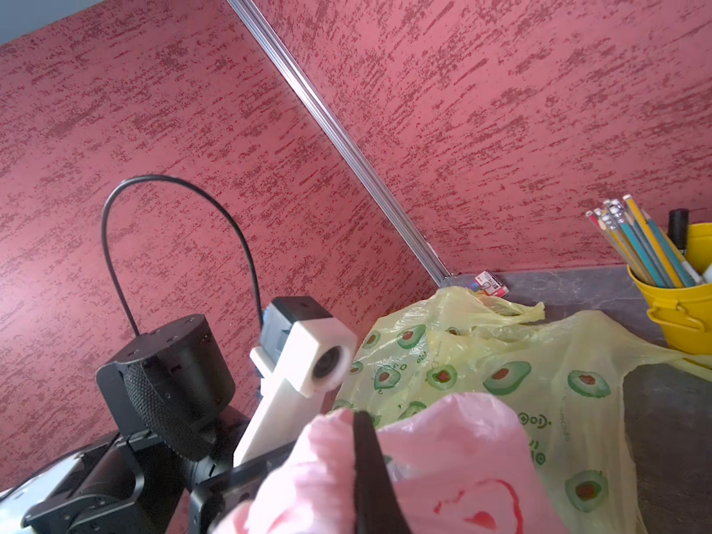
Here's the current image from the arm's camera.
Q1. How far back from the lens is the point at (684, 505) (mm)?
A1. 287 mm

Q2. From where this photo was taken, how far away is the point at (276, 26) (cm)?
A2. 66.6 cm

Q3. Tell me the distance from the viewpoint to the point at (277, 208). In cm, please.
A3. 69.4 cm

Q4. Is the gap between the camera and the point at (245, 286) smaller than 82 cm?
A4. yes

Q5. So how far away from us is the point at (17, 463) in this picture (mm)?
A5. 473 mm

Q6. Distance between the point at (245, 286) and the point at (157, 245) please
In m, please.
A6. 0.184 m

